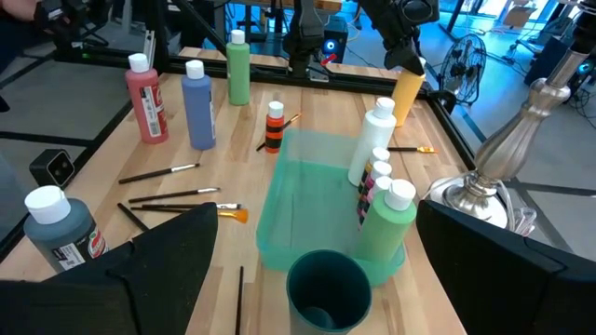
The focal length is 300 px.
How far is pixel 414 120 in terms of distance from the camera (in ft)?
2.47

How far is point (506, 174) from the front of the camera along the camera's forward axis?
41.1 cm

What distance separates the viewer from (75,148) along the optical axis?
1805mm

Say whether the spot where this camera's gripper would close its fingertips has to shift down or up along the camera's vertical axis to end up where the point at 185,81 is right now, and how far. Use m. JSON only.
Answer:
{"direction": "up", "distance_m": 0.156}

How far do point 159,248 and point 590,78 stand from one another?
179.04 inches

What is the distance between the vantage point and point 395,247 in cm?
34.8

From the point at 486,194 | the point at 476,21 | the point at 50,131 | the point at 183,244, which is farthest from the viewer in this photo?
the point at 476,21

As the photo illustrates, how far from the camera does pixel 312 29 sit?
2.331 ft

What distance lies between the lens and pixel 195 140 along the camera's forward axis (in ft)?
1.86

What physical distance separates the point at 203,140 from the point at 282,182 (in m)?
0.17

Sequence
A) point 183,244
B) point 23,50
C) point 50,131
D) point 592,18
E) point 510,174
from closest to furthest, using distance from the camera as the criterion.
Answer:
point 183,244 < point 592,18 < point 510,174 < point 50,131 < point 23,50

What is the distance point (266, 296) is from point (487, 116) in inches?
114.01

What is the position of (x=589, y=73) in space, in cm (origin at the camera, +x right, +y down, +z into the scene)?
(285.6, -88.7, 289.6)

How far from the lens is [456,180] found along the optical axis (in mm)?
536

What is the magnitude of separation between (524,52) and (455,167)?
447.0 cm

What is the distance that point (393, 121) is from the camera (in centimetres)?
46.1

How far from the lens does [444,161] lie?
24.93 inches

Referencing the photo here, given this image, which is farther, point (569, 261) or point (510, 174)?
point (510, 174)

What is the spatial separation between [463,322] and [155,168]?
534 mm

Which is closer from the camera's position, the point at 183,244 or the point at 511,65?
the point at 183,244

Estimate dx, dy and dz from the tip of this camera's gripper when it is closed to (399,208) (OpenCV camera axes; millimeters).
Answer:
(99, 28, 209)

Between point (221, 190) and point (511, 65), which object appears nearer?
point (221, 190)

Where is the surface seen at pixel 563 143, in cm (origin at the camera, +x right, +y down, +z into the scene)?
(220.8, -17.8, 245.1)

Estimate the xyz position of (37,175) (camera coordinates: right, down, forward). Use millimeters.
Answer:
(-377, 15, 434)

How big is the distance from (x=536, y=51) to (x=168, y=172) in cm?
477.1

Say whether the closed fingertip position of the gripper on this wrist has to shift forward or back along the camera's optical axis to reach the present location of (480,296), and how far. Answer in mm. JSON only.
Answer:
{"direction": "back", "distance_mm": 33}

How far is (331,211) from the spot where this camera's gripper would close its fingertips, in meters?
0.40
